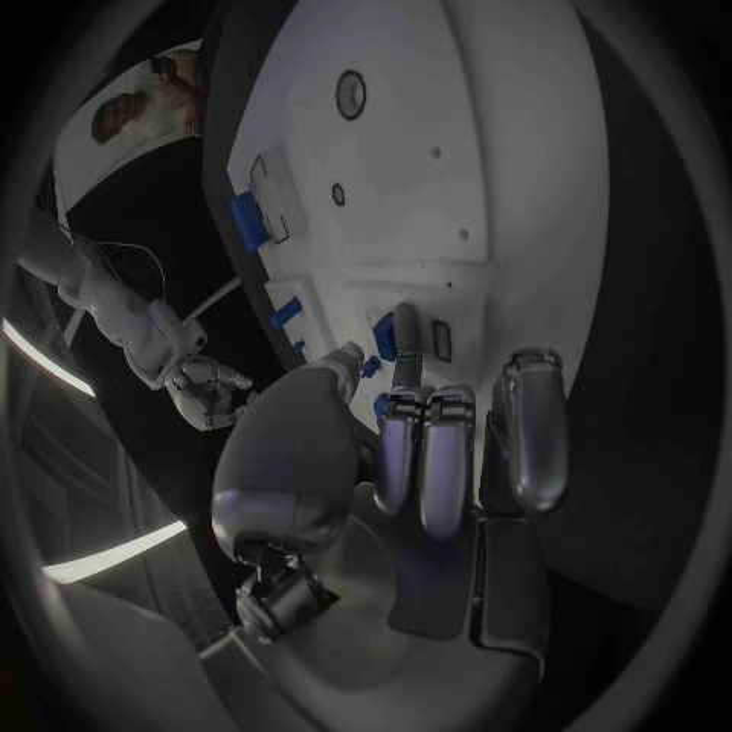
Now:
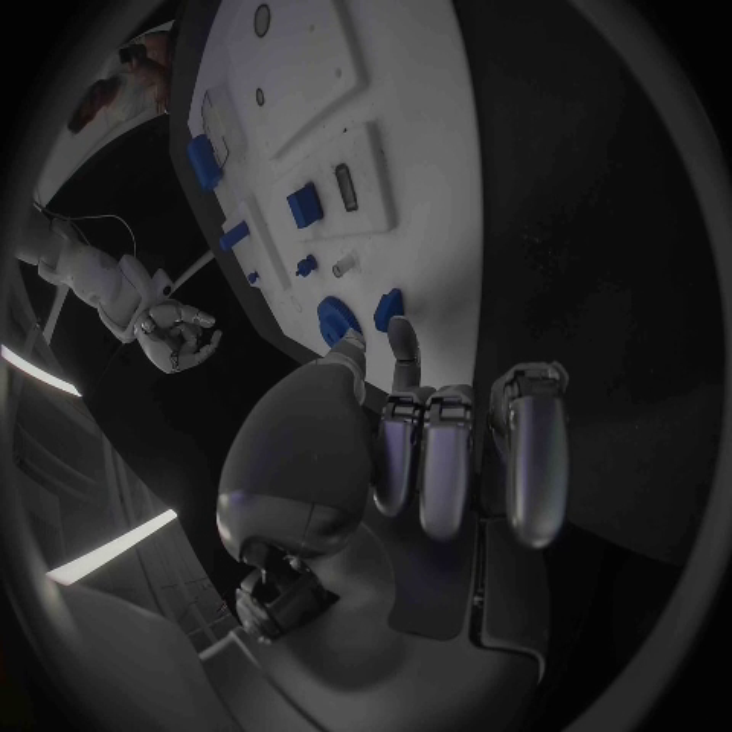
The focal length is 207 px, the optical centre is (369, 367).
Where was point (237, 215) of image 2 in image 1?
[287, 289]
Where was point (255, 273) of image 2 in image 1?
[301, 342]
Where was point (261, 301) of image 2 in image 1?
[298, 355]
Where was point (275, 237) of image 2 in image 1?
[332, 323]
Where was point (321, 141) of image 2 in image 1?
[414, 276]
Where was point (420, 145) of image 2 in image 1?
[525, 337]
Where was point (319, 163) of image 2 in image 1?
[413, 305]
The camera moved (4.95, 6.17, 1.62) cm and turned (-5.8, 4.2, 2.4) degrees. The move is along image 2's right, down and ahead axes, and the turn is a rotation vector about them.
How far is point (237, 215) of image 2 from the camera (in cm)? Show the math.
Match in image 1: (287, 289)
Lens distortion: too large to triangulate
Estimated depth ≈ 21.5 cm
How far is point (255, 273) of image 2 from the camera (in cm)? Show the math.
Match in image 1: (301, 342)
Lens distortion: too large to triangulate
Estimated depth ≈ 28.0 cm
